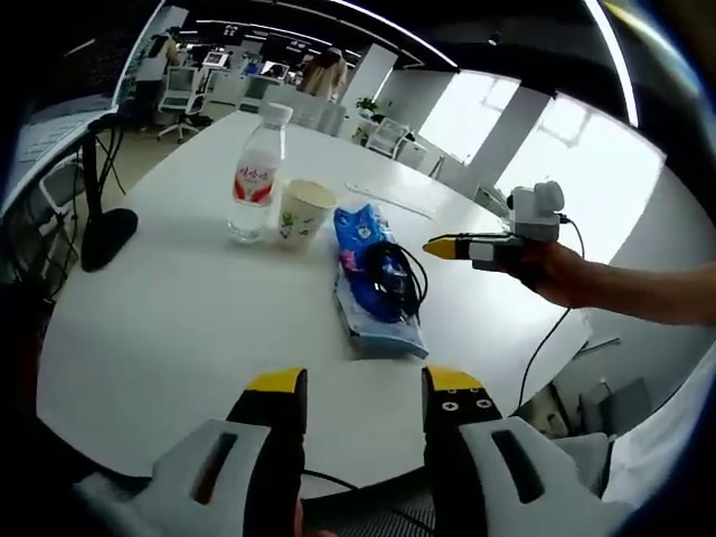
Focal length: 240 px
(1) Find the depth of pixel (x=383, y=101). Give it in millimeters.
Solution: 5300 mm, roughly.
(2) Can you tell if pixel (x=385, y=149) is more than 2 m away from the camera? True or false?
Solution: True.
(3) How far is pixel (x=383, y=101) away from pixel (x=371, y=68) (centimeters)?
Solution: Straight line: 128.2 cm.
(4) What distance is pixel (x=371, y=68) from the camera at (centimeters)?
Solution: 406.5 cm, roughly.
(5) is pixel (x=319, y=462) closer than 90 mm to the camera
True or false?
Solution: False.
